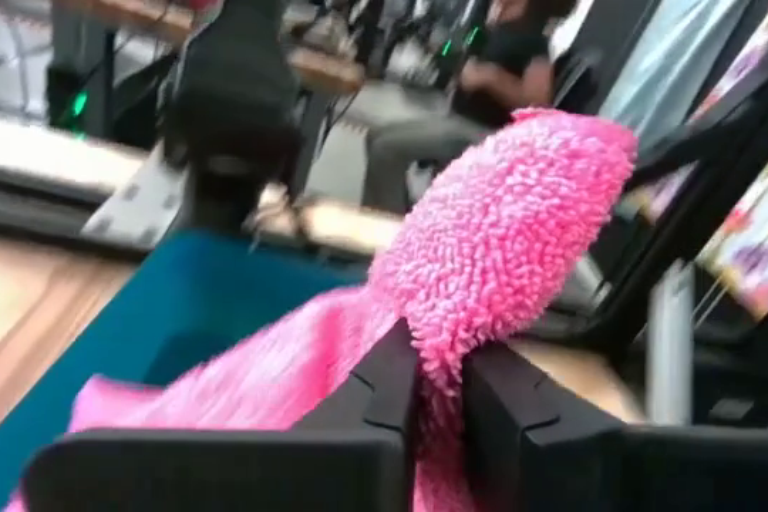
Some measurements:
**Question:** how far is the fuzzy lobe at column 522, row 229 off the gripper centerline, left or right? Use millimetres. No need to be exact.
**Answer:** 15 millimetres right

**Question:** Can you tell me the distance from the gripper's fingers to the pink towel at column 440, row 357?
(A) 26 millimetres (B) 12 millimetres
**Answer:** A

